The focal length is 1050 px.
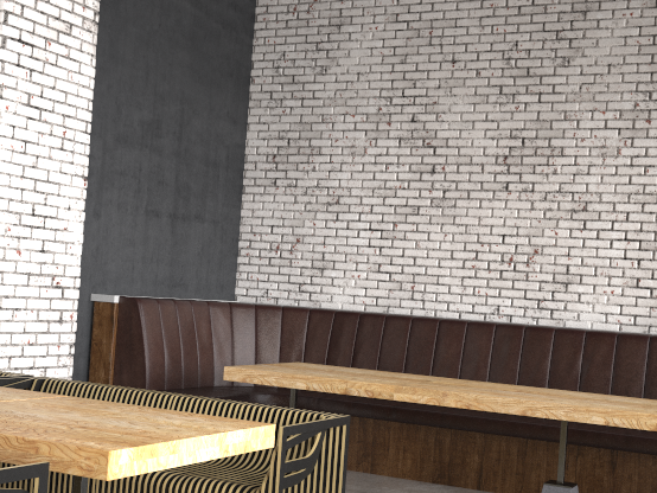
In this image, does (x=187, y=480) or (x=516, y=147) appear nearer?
(x=187, y=480)

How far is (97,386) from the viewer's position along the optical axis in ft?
17.3

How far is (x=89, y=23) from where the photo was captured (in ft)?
21.3

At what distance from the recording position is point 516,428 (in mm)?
6988

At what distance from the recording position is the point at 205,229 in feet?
28.7

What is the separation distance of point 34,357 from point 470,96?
4049 mm

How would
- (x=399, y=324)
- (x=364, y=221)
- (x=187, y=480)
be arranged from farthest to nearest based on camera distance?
(x=364, y=221) → (x=399, y=324) → (x=187, y=480)

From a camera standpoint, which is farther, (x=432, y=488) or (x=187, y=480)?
(x=432, y=488)

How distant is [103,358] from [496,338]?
111 inches

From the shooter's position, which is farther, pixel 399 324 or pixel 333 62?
pixel 333 62

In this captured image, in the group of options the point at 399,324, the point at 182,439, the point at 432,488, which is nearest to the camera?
the point at 182,439

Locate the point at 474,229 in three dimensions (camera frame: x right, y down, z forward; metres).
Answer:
(1.15, -0.13, 8.29)

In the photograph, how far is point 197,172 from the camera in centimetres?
861

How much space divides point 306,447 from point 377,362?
3.35 meters

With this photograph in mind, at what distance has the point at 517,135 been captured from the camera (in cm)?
819

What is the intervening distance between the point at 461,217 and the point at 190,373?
2.46 m

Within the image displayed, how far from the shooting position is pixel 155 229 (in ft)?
26.7

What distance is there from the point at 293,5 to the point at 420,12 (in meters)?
1.18

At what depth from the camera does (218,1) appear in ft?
28.8

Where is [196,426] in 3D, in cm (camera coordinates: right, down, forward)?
(-47, 64, 375)

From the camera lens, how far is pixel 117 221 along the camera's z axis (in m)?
7.70

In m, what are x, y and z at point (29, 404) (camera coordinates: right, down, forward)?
(-1.15, 0.61, 4.01)

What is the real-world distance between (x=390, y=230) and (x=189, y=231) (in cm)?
164
